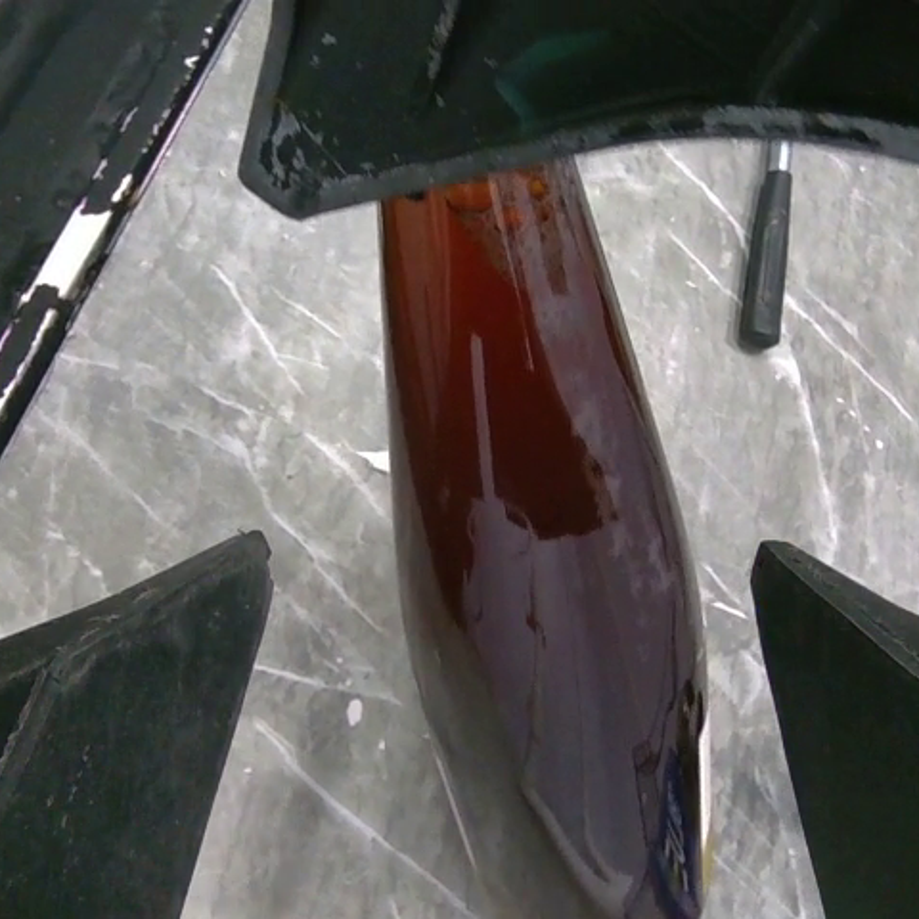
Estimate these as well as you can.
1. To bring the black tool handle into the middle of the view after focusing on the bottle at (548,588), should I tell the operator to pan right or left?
right
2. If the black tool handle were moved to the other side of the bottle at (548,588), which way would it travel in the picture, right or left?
left
